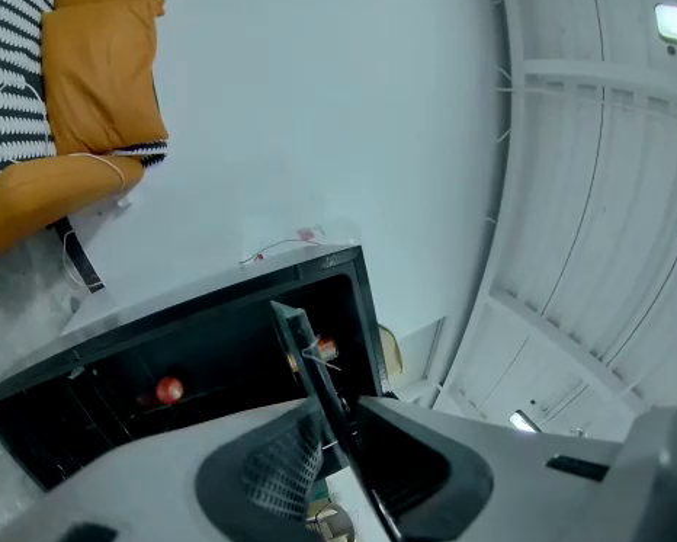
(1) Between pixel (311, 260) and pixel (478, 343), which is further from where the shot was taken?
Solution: Pixel (478, 343)
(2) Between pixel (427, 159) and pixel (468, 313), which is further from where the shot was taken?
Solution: Pixel (468, 313)
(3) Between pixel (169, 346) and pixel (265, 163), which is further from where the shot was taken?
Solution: Pixel (265, 163)
